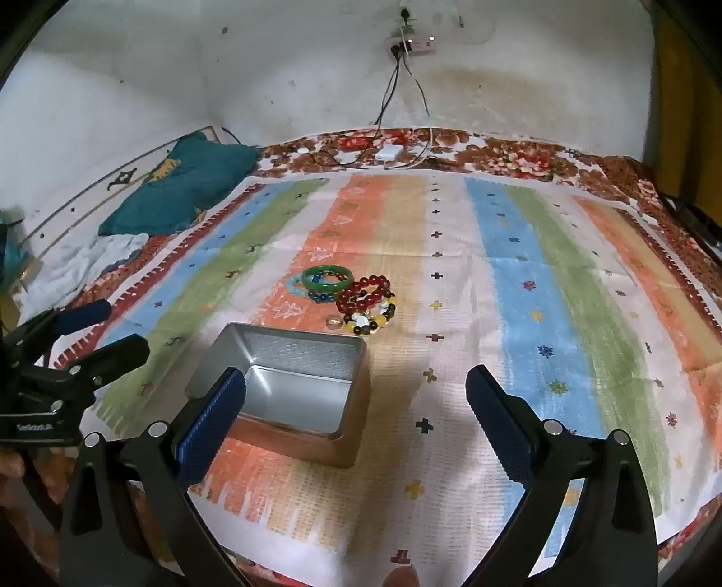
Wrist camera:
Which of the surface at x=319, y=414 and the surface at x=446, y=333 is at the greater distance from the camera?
Looks like the surface at x=446, y=333.
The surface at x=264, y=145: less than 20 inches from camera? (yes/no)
no
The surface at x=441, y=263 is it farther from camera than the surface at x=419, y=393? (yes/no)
yes
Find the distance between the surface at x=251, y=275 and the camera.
Maybe 17.0 inches.
